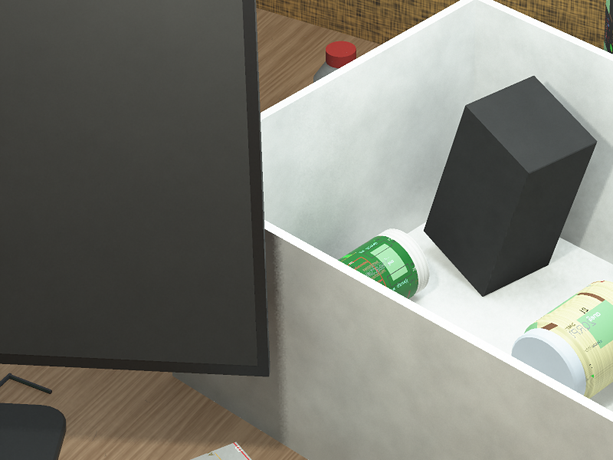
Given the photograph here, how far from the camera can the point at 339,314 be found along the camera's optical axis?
6.913 ft

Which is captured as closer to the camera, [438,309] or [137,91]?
[137,91]

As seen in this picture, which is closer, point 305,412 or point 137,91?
point 137,91

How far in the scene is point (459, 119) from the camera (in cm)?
248.2

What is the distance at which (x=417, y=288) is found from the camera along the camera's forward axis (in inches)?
93.86

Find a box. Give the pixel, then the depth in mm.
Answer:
(509, 185), 2310 mm

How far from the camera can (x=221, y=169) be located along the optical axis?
2.014 metres

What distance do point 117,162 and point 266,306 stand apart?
173 mm

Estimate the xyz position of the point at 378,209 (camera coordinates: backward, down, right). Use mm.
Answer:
(-2445, -19, 67)

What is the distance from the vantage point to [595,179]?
241.3cm

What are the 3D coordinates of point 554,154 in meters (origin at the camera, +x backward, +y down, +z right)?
(-2.300, -0.066, 0.217)

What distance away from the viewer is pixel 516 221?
233.5cm

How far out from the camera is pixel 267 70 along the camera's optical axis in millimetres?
2745

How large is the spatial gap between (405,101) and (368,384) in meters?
0.378

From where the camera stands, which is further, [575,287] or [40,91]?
[575,287]

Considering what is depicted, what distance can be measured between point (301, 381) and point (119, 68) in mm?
356

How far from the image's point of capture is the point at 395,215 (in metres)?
2.468

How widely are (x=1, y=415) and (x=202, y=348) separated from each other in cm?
24.8
